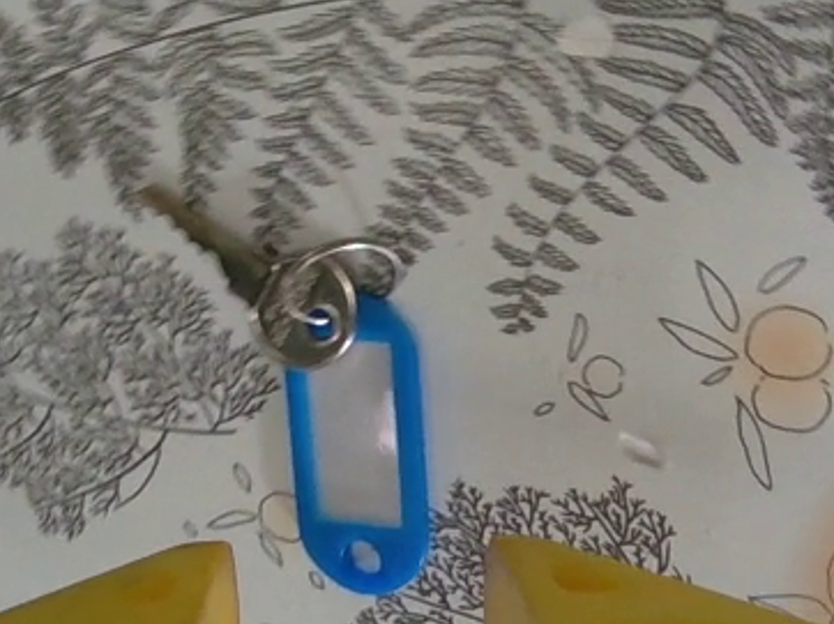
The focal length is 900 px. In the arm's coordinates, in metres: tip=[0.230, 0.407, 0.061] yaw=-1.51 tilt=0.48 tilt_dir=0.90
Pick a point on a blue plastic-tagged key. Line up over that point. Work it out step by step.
Blue plastic-tagged key: pixel (351, 450)
Where the gripper would land: (469, 444)
Error right in the image ~ -0.019 m
Error up in the image ~ -0.003 m
Image right, in the arm's axes = (cos(yaw), sin(yaw)) = (cos(-1.51), sin(-1.51)) = (0.061, -0.998)
Image up, in the arm's axes = (-sin(yaw), cos(yaw)) = (0.998, 0.061)
Move = error right * image right + error up * image up = -0.019 * (0.061, -0.998) + (-0.003) * (0.998, 0.061) = (-0.004, 0.019) m
New position = tip + move = (0.230, 0.407) + (-0.004, 0.019) = (0.226, 0.426) m
Distance to move = sqrt((-0.004)**2 + 0.019**2) = 0.019 m
Lined up before the move (within 0.02 m)? 0.019 < 0.02, so yes
